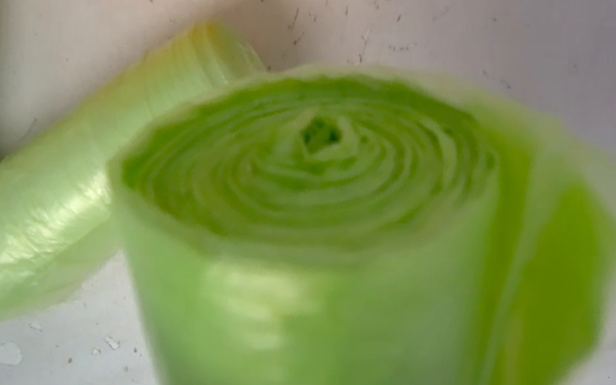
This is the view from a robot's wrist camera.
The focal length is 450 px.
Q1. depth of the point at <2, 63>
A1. Depth: 20.5 cm.

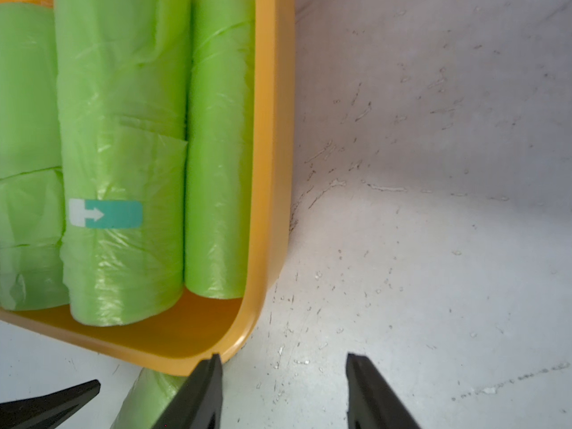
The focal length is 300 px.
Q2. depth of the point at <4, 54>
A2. Depth: 12.3 cm.

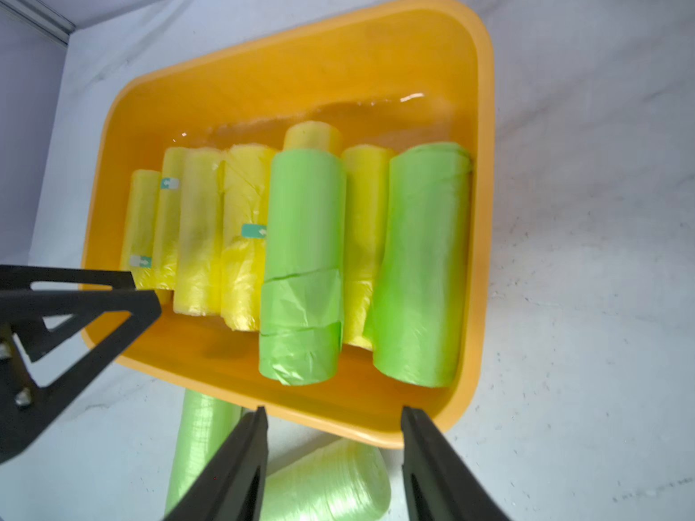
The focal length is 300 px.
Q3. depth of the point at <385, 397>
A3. Depth: 19.9 cm.

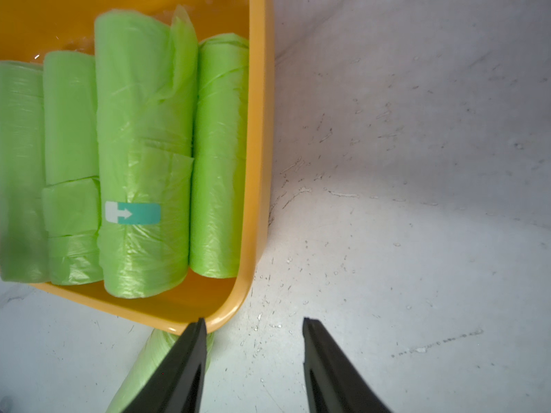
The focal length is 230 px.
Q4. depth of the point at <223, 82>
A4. Depth: 12.2 cm.

